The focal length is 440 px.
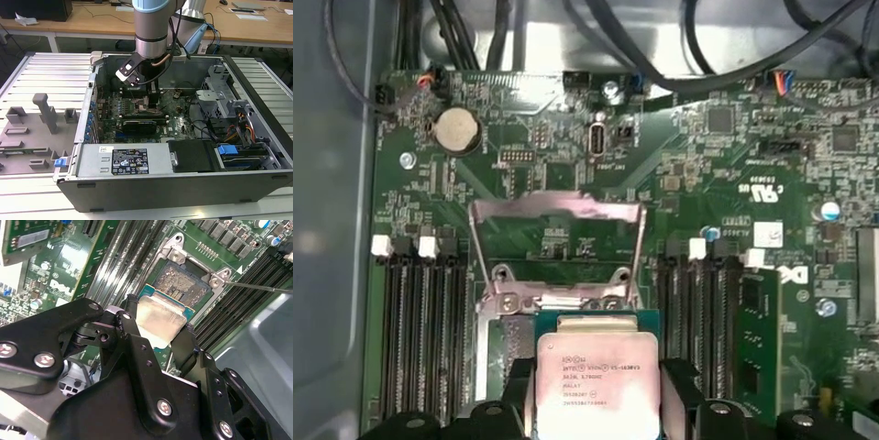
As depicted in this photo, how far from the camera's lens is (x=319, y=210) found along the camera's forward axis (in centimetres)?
16.5

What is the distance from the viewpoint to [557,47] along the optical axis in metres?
0.220

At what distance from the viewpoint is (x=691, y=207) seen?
8.00 inches

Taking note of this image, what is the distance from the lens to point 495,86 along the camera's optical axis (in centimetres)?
20.5

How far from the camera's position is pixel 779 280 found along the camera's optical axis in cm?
16.8

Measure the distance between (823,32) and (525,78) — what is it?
134mm

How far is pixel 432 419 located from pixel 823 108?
0.674ft

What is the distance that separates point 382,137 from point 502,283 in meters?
0.090

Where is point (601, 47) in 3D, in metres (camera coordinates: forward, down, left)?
(0.220, -0.087, -0.008)

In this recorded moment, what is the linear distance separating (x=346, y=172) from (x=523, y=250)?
0.084m

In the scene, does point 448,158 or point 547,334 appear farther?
point 448,158

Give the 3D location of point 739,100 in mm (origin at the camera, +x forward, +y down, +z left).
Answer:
(206, -56, -72)

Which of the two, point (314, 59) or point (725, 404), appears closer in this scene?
point (725, 404)

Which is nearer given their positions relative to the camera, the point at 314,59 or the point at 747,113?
the point at 314,59

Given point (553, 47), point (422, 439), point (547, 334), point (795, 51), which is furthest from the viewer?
point (553, 47)

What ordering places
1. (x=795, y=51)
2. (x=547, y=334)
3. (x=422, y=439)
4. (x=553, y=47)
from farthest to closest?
(x=553, y=47) > (x=795, y=51) > (x=547, y=334) > (x=422, y=439)

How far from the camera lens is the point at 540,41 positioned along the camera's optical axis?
0.722ft

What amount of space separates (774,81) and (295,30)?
0.189m

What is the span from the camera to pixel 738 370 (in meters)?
0.190

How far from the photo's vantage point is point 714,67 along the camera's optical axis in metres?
0.219

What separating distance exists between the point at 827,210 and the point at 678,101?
3.23 inches

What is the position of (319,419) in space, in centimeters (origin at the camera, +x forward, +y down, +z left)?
(17.0, 7.9, 10.6)

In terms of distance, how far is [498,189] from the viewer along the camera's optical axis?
0.202m
